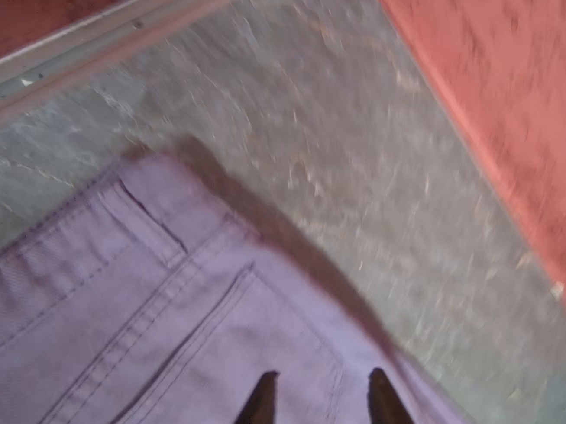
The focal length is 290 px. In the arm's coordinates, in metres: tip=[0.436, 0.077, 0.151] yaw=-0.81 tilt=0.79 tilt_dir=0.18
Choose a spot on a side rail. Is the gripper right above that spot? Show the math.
Side rail: at (45, 65)
Spot straight below the gripper: (231, 323)
Gap right in the picture ≈ -0.136 m
Gap up in the picture ≈ 0.179 m
Picture right, in the arm's axes = (cos(yaw), sin(yaw)) = (cos(-0.81), sin(-0.81)) = (0.689, -0.724)
Picture up, in the arm's axes = (-sin(yaw), cos(yaw)) = (0.724, 0.689)
Move = gap right * picture right + gap up * picture up = -0.136 * (0.689, -0.724) + 0.179 * (0.724, 0.689) = (0.036, 0.222) m
Target = tip + move = (0.436, 0.077) + (0.036, 0.222) = (0.472, 0.299) m
Length of the move = sqrt(0.036^2 + 0.222^2) = 0.225 m
Lined up (within 0.02 m)? 0.225 >= 0.02, so no
